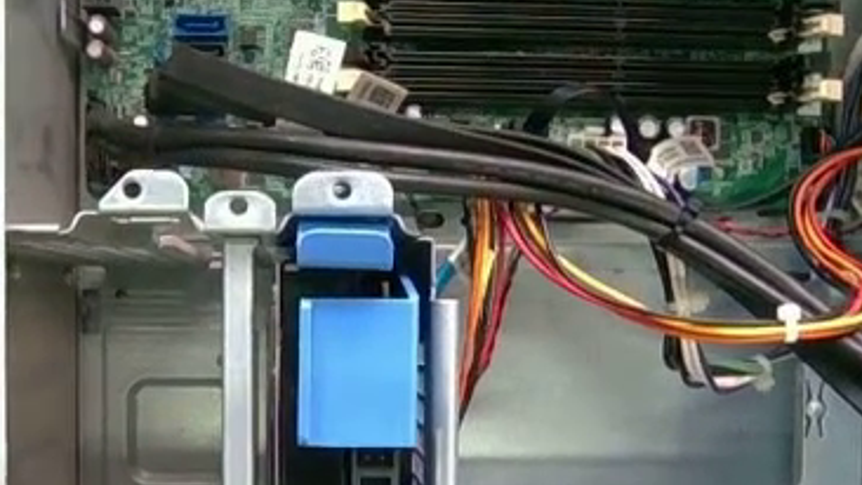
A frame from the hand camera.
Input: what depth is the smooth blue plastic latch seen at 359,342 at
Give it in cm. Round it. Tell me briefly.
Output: 16 centimetres or so.
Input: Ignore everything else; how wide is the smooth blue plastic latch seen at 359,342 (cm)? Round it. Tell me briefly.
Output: Maybe 2 centimetres.
